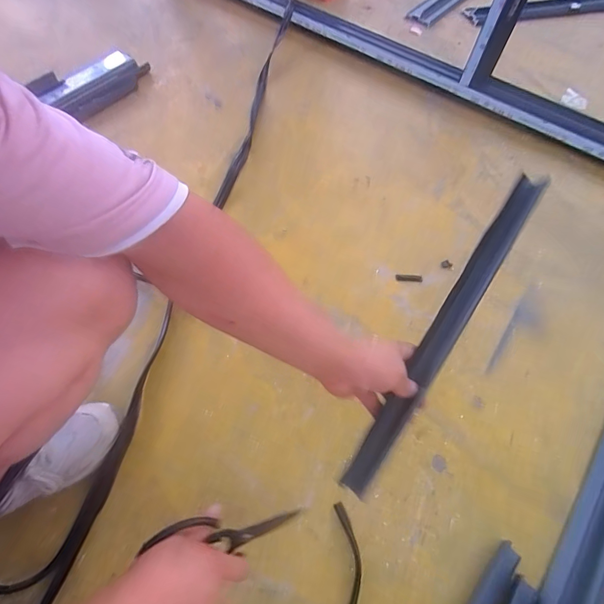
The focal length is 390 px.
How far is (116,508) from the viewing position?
532 mm

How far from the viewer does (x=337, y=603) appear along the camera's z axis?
0.497 m

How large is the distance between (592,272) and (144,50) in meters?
1.343

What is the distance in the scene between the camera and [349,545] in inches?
20.88

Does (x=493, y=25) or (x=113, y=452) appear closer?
(x=113, y=452)

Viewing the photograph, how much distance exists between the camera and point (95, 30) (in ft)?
3.957

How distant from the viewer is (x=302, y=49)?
1221 millimetres

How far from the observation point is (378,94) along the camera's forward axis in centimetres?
113.7

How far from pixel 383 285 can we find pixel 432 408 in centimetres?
24.7

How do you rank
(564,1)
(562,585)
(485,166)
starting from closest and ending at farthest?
(562,585) < (485,166) < (564,1)

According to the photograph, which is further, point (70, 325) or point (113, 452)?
point (113, 452)

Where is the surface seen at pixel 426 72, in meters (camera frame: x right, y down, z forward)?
(0.352, -0.649, 1.110)

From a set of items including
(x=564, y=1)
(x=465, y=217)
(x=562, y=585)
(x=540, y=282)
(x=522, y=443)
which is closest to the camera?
(x=562, y=585)

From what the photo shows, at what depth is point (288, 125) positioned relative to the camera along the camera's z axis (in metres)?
1.055

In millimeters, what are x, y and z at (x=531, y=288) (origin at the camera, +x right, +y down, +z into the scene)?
(456, -28, 780)

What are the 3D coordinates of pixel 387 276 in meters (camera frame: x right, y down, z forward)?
(0.170, -0.051, 0.781)

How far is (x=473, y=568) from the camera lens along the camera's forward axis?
0.521 meters

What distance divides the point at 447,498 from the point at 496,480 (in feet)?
0.264

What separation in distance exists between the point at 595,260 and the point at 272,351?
0.795 meters

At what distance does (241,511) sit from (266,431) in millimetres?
112

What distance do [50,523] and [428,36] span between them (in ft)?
4.819

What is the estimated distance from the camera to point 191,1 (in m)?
1.320

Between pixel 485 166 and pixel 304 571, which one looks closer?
pixel 304 571
